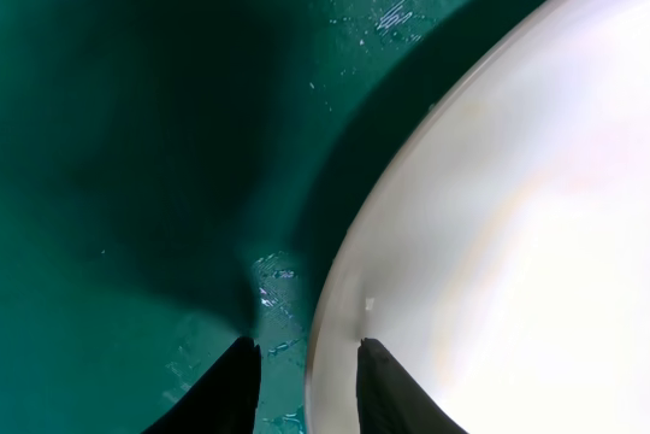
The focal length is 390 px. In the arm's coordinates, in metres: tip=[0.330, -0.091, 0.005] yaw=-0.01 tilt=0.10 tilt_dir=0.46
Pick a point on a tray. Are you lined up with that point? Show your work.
Tray: pixel (524, 241)
Spot straight below the gripper: (303, 338)
Offset right in the picture ≈ 0.054 m
Offset up in the picture ≈ 0.027 m
Picture right, in the arm's axes = (cos(yaw), sin(yaw)) = (cos(-0.01), sin(-0.01)) = (1.000, -0.010)
Picture up, in the arm's axes = (-sin(yaw), cos(yaw)) = (0.010, 1.000)
Move = offset right * picture right + offset up * picture up = 0.054 * (1.000, -0.010) + 0.027 * (0.010, 1.000) = (0.054, 0.026) m
New position = tip + move = (0.330, -0.091) + (0.054, 0.026) = (0.384, -0.065) m
Distance to move = sqrt(0.054^2 + 0.026^2) = 0.060 m
Lined up (within 0.02 m)? 0.060 >= 0.02, so no
